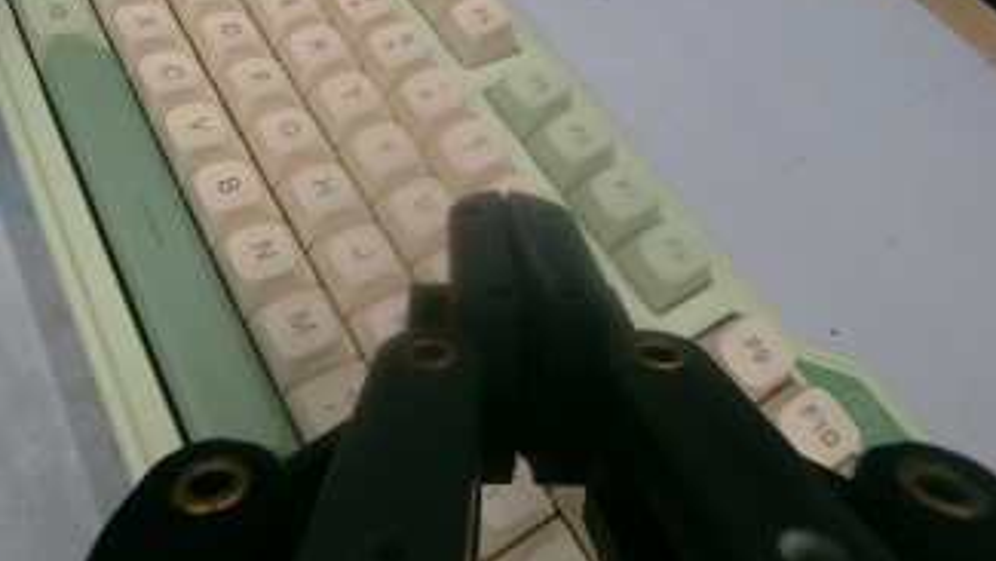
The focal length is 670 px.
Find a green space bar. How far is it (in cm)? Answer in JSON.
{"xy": [228, 406], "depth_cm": 12.6}
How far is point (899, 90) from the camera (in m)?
0.284
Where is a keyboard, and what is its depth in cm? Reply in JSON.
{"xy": [277, 78], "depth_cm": 17.0}
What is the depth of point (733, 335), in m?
0.147
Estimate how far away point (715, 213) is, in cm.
22.1
